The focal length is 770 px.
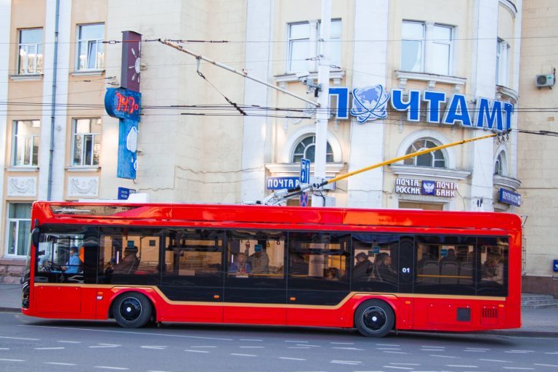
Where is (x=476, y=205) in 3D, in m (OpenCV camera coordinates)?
(7.23, 0.70, 28.24)

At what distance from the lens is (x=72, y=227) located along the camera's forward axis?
59.9 feet

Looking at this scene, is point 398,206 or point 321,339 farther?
point 398,206

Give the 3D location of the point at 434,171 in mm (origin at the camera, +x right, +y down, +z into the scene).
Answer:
(5555, -530, 27559)

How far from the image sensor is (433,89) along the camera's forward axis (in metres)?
27.7

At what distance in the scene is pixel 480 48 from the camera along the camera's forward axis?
92.8 feet

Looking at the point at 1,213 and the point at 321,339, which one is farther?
the point at 1,213

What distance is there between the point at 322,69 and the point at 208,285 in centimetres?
788

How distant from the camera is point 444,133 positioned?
28.1 meters

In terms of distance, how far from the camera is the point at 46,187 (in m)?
30.4

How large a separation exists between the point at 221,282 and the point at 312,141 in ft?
37.9

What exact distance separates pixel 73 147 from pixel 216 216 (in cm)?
1434

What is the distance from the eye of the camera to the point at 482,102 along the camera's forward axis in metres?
28.2

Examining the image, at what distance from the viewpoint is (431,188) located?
27412mm

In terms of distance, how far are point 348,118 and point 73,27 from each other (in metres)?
11.7

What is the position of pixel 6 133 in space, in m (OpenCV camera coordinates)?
(-11.06, -2.14, 31.29)

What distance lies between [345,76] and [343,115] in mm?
1444

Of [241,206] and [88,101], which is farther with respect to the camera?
[88,101]

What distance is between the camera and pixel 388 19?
90.3 feet

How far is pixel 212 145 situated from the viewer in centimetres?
3006

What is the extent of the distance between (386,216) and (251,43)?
1343 centimetres
